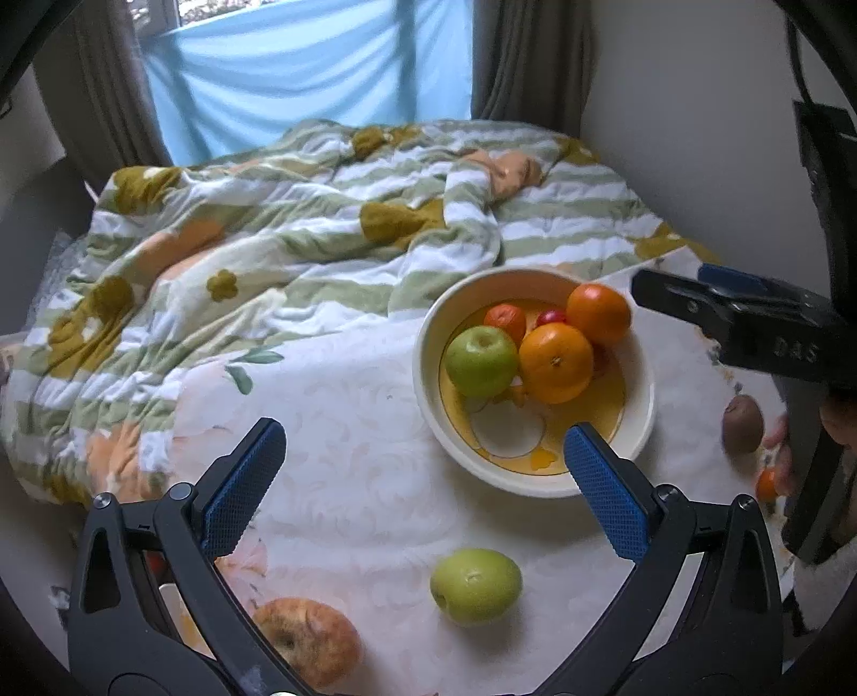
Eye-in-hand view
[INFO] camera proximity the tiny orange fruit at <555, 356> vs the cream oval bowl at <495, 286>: The tiny orange fruit
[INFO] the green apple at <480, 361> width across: 0.05 metres
